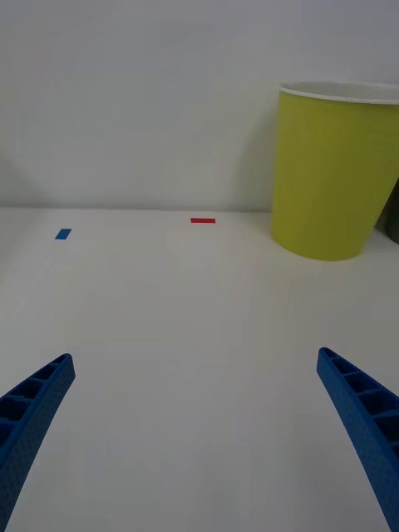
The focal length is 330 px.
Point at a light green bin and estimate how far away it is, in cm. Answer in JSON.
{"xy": [333, 175], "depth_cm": 42.8}
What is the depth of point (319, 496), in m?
0.241
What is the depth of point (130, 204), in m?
0.645
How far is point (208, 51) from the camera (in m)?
0.500
